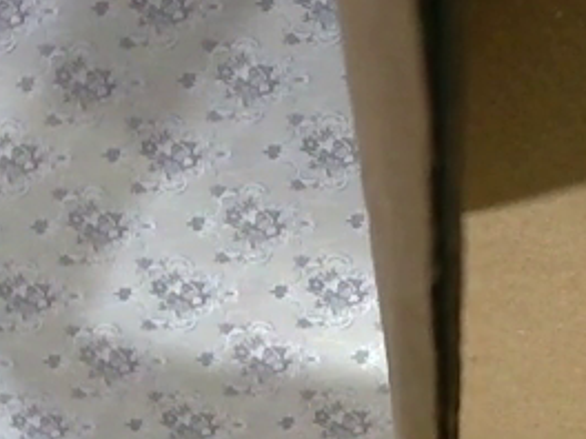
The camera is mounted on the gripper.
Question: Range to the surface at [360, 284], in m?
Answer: approx. 0.717 metres

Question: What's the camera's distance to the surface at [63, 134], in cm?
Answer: approx. 72.3 centimetres

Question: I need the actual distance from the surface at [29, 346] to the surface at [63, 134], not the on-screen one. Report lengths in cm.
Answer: approx. 18.3 centimetres

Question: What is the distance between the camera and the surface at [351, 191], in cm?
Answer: approx. 70.0 centimetres

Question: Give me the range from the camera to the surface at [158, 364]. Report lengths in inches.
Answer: approx. 29.7 inches

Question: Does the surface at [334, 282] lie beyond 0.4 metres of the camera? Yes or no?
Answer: yes

